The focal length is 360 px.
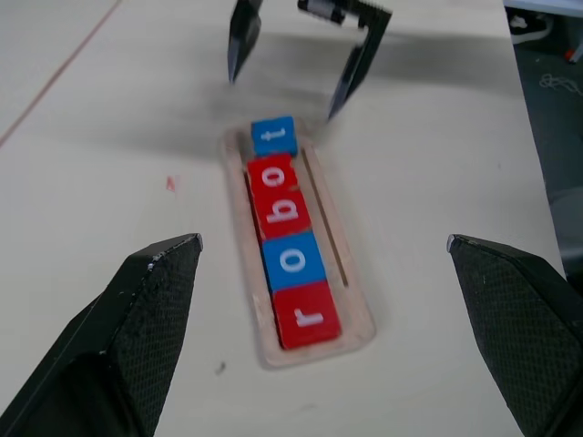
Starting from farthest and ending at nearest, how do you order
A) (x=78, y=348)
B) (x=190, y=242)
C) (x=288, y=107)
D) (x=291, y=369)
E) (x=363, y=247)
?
(x=288, y=107)
(x=363, y=247)
(x=291, y=369)
(x=190, y=242)
(x=78, y=348)

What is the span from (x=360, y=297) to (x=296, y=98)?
16.0cm

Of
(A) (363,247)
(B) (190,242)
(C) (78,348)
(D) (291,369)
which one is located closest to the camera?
(C) (78,348)

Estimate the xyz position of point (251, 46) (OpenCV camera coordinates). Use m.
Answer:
(-0.028, -0.121, 0.252)

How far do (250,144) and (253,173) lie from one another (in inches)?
1.32

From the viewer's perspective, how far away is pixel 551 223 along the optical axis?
0.738 ft

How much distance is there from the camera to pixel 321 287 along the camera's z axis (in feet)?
0.622

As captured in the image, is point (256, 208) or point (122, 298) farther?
point (256, 208)

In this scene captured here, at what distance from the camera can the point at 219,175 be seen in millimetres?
236

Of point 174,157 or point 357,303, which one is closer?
point 357,303

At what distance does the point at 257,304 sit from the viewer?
0.190m

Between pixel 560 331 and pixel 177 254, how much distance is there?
3.00 inches

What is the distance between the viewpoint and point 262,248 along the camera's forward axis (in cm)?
20.3

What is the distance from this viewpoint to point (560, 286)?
0.221ft

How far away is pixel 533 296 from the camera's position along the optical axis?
0.067 metres

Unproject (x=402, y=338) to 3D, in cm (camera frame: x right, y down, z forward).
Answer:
(5.7, 6.1, 18.5)

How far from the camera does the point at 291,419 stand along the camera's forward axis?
6.44 inches

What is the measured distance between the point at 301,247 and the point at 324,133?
9.8cm

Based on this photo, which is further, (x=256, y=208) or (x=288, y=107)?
(x=288, y=107)

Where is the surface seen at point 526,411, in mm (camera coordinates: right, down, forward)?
(46, 38, 70)

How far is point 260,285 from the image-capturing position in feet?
0.643

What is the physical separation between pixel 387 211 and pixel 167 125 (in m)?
0.165

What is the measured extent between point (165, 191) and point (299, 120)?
10.8 cm
